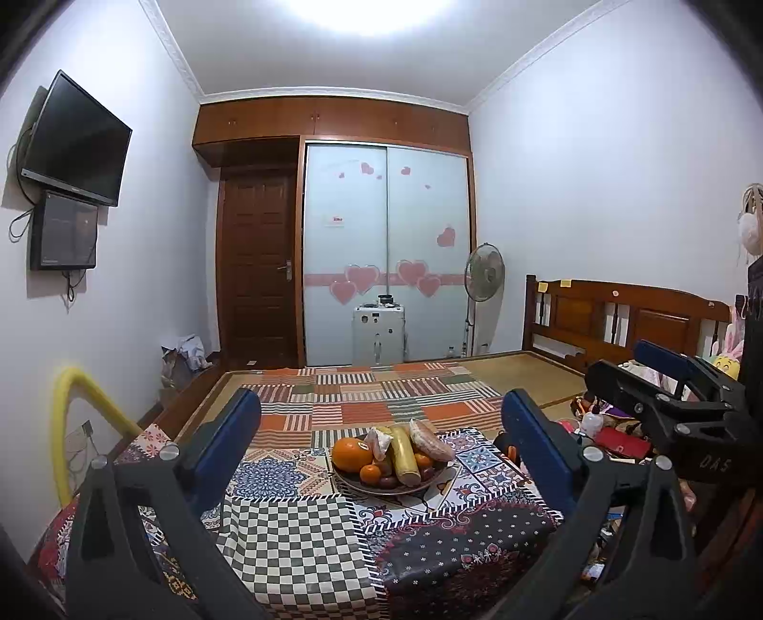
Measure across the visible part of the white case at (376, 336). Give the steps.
True size ≈ 36.8 cm
Edge pixels: (352, 336), (404, 336)
Size in pixels = 404 - 352 = 52 px
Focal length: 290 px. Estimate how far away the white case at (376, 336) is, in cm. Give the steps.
Depth = focal length * true size / size in pixels = 290 * 36.8 / 52 = 205.2 cm
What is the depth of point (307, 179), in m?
2.20
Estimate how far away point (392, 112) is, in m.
2.23
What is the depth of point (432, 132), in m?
2.33
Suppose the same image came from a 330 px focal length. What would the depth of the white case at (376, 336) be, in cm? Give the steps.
Depth = focal length * true size / size in pixels = 330 * 36.8 / 52 = 233.5 cm
